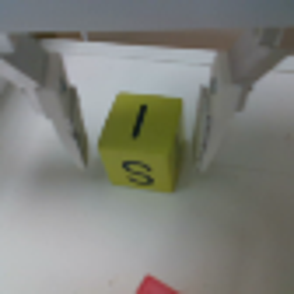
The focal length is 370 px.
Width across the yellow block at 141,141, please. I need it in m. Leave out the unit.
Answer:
0.037
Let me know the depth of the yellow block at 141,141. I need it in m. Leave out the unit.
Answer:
0.166
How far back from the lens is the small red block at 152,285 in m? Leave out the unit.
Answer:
0.130
